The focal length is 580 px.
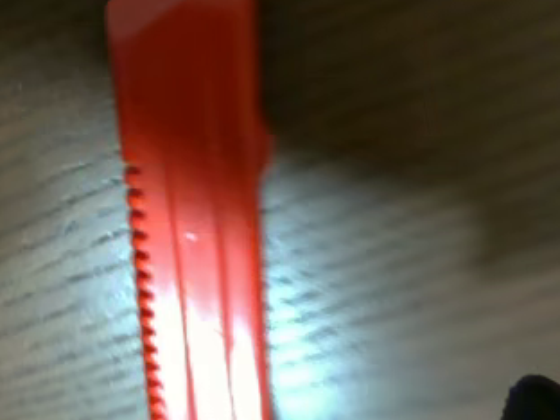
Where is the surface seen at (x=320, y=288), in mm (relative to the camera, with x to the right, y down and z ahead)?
(8, 16, 121)

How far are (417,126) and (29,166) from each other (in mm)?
72

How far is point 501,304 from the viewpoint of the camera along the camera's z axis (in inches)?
4.93

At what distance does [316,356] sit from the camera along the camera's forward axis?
0.127 meters

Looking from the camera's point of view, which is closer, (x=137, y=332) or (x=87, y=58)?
(x=87, y=58)

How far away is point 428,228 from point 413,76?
30 mm

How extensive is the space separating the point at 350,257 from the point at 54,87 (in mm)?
65

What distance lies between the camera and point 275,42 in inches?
4.00

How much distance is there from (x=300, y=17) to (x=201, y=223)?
1.52 inches

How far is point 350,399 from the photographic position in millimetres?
132

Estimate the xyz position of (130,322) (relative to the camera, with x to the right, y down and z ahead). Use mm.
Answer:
(-32, 24, 121)

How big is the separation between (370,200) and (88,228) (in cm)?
5.5

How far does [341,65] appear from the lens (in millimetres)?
104

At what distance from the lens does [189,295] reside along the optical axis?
4.18 inches

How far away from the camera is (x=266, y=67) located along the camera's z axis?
10.3 centimetres

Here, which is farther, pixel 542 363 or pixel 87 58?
pixel 542 363

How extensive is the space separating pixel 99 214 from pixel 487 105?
0.074m

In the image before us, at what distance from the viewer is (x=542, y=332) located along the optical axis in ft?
0.422

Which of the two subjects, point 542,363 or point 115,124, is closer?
point 115,124

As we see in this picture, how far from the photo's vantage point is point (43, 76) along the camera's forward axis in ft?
0.328

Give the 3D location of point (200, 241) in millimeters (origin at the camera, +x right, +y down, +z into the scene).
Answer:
(-14, 6, 102)
